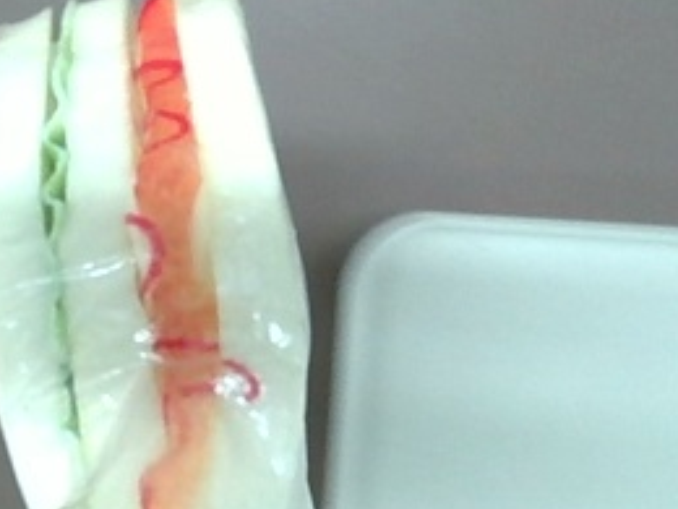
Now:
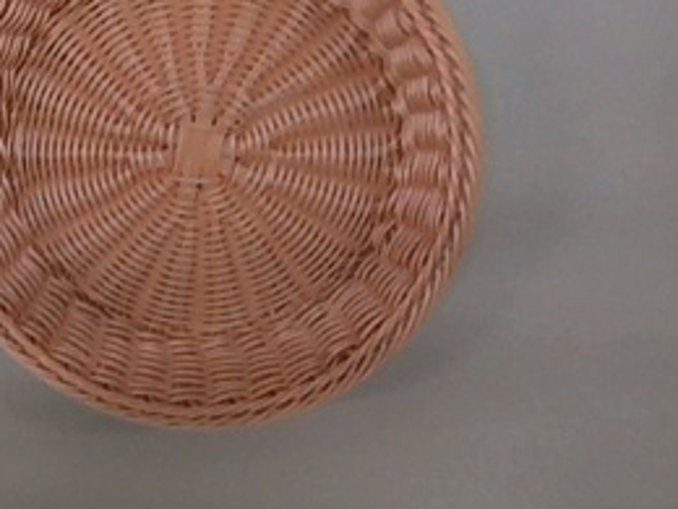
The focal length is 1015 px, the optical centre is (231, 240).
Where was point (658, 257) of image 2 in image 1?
hidden
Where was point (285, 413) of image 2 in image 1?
out of view
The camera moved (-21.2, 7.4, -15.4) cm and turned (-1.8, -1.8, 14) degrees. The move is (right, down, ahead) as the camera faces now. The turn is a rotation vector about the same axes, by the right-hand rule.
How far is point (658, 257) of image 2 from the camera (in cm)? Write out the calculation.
Same point in image 1: hidden, so can't triangulate
Estimated depth: about 58.7 cm
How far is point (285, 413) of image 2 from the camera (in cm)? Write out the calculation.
Same point in image 1: out of view, so can't triangulate
Estimated depth: about 55.3 cm
